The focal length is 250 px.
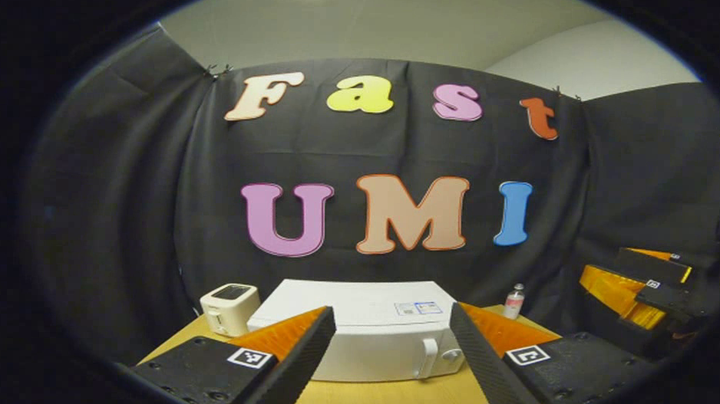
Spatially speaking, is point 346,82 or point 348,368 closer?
point 348,368

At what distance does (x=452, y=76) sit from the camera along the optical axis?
0.605 m

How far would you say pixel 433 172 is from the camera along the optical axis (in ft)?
1.979

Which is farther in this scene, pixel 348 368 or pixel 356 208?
pixel 356 208

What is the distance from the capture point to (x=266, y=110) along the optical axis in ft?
2.062

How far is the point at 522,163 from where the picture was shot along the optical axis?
23.61 inches

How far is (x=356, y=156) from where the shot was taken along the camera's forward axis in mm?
624

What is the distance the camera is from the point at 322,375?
320 mm

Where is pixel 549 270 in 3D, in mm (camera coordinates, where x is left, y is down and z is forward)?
(-615, 252, 597)

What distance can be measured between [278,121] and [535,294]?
100.9 cm

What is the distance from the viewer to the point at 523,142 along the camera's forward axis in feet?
1.966

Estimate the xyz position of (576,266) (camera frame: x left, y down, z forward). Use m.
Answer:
(-0.733, 0.242, 0.563)

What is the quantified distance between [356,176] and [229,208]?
15.03 inches

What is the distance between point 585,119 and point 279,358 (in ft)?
3.650

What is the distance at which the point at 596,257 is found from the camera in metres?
0.515

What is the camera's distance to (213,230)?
0.640 meters

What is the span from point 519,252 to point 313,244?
594 mm

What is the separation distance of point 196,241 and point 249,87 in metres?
0.555

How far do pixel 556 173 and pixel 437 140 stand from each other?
43.3 cm

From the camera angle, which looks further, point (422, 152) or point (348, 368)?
point (422, 152)

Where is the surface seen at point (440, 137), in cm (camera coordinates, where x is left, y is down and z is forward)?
(-20.8, -19.7, 60.5)
